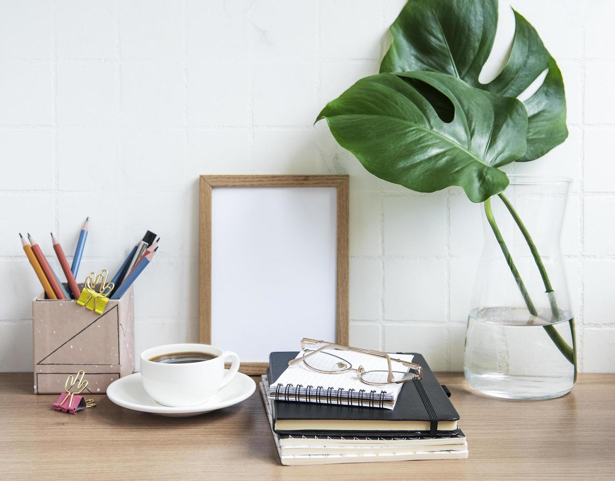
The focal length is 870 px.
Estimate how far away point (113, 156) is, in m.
0.91
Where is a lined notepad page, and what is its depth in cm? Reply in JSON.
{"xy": [341, 378], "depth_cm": 76.7}
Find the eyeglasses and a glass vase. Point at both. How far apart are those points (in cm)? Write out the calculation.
Eyeglasses: at (345, 366), depth ≈ 79.5 cm
Glass vase: at (522, 297), depth ≈ 84.5 cm
Difference across the image ≈ 18.6 cm
Depth difference = 84.5 - 79.5 = 5.0 cm
Total distance = √(difference across the image² + depth difference²) = √(18.6² + 5.0²) = 19.3 cm
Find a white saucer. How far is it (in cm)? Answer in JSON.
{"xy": [146, 404], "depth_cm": 77.3}
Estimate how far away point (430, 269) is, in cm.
92.6
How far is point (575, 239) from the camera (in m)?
0.92
